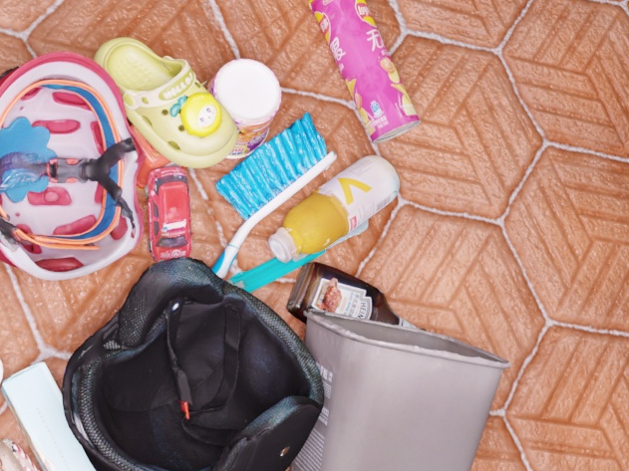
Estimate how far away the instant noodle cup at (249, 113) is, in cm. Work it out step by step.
Edge pixels: (241, 58), (241, 158)
True size across the line of sight ≈ 12.3 cm
Size in pixels = 158 - 58 = 100 px
Focal length ≈ 910 px
Distance = focal length * true size / size in pixels = 910 * 12.3 / 100 = 111.9 cm
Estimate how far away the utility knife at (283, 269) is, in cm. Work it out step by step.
Edge pixels: (229, 281), (368, 225)
True size across the line of sight ≈ 18.7 cm
Size in pixels = sqrt((368 - 229)^2 + (281 - 225)^2) = 150 px
Distance = focal length * true size / size in pixels = 910 * 18.7 / 150 = 113.4 cm
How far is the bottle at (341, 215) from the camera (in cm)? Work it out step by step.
Edge pixels: (273, 255), (394, 168)
True size across the line of sight ≈ 18.4 cm
Size in pixels = sqrt((394 - 273)^2 + (255 - 168)^2) = 149 px
Distance = focal length * true size / size in pixels = 910 * 18.4 / 149 = 112.4 cm
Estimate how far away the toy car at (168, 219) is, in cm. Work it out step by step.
Edge pixels: (165, 165), (171, 258)
True size across the line of sight ≈ 10.8 cm
Size in pixels = sqrt((171 - 165)^2 + (258 - 165)^2) = 93 px
Distance = focal length * true size / size in pixels = 910 * 10.8 / 93 = 105.7 cm
